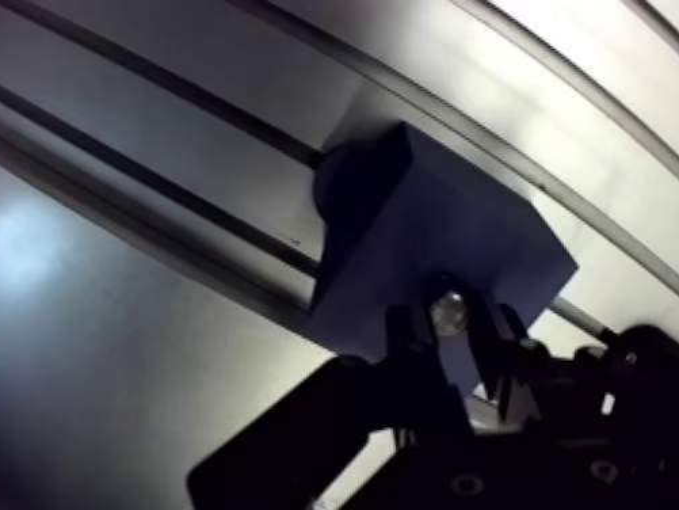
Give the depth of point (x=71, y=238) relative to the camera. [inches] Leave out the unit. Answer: 9.9
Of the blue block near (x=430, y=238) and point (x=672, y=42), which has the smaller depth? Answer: blue block near (x=430, y=238)
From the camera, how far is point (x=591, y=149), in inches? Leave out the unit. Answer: 8.9
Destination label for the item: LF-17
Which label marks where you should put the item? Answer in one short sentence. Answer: The item should go to LF-17.
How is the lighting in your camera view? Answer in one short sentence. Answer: The lighting is uneven, with bright glare on the metal and the gripper in deep shadow.
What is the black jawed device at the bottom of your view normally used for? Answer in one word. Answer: Gripping
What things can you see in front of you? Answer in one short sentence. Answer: I can see a dark blue block, a grooved metallic surface and a black gripper.
